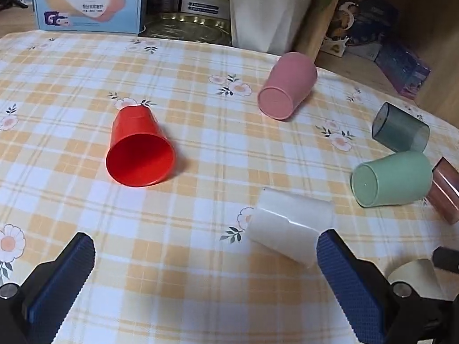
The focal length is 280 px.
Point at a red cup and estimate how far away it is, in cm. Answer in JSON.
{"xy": [139, 156], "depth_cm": 27.9}
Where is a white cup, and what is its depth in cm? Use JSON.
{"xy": [289, 223], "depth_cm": 20.9}
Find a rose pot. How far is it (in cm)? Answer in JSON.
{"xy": [266, 17], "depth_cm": 44.2}
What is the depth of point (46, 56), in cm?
40.8
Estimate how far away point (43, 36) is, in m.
0.46
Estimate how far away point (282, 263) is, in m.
0.23
